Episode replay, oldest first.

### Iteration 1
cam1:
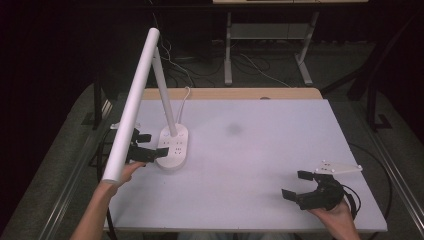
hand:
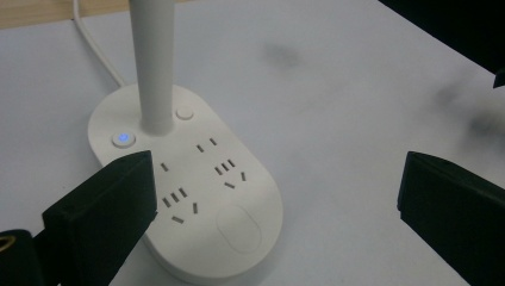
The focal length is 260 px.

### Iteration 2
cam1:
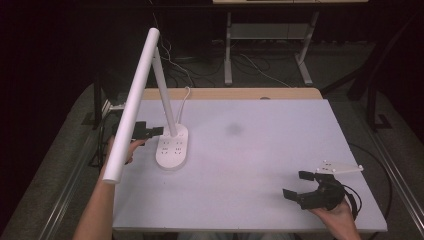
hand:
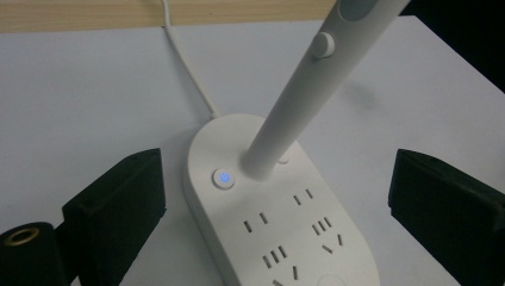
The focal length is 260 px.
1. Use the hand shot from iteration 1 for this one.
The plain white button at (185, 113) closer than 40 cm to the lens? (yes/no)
Yes.
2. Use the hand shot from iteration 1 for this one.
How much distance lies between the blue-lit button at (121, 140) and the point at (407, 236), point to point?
~26.5 cm.
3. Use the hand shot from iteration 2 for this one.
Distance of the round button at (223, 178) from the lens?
~17.7 cm.
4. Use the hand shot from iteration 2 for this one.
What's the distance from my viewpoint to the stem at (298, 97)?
~12.6 cm.
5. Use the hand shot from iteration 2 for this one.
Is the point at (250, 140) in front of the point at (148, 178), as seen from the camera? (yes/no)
No.
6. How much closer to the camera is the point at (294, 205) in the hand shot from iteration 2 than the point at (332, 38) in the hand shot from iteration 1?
23.7 cm.
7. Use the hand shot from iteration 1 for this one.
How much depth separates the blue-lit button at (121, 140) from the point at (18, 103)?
~3.3 cm.
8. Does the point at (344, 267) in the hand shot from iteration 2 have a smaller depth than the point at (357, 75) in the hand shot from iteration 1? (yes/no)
Yes.
